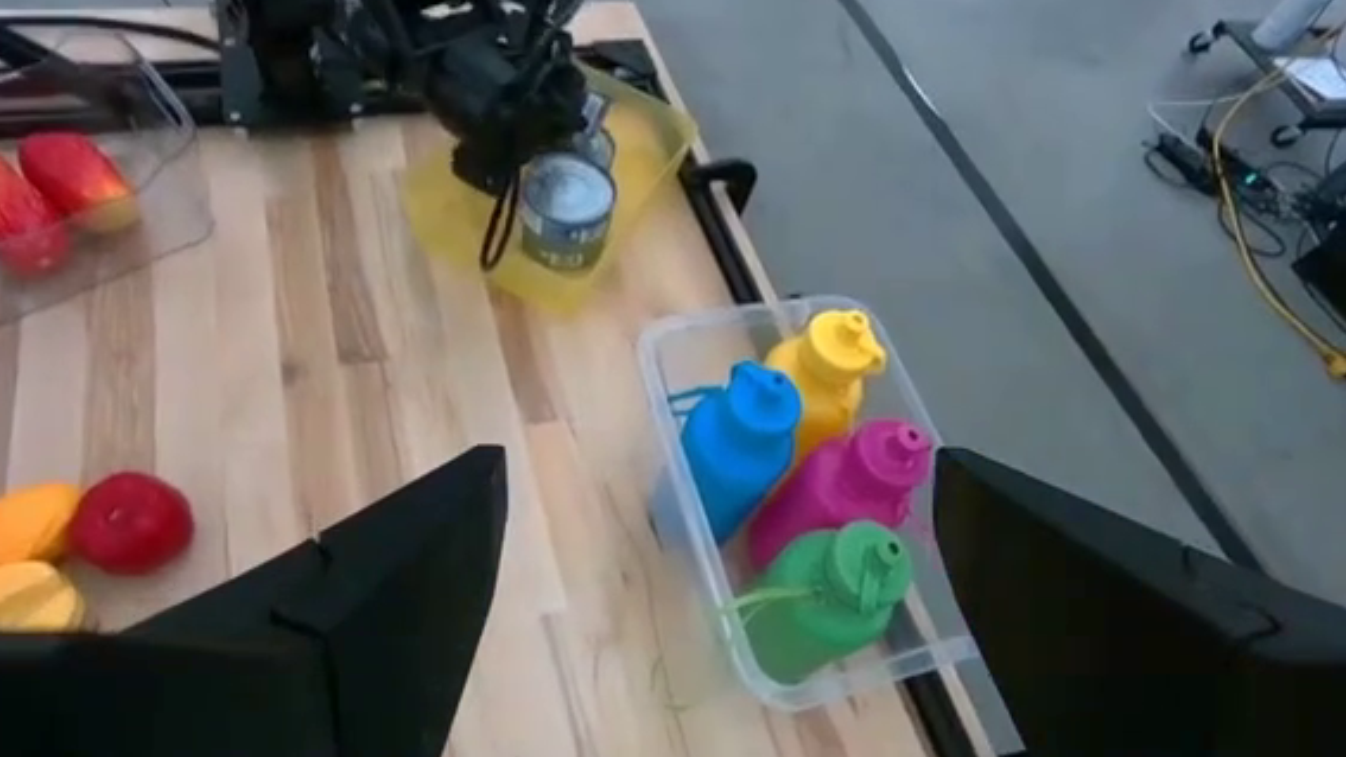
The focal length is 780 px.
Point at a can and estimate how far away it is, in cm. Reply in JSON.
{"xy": [566, 210], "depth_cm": 68.1}
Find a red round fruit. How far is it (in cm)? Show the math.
Location: (134, 520)
Opposite edges: (81, 499), (181, 549)
Size in the image = √((181 - 81)² + (549 - 499)²) = 112 px
Physical size ≈ 6.7 cm
Depth = focal length · physical size / size in the image = 780 · 6.7 / 112 = 46.7 cm
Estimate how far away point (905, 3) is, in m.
2.826
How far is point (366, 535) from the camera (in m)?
0.076
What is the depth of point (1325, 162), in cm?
279.5
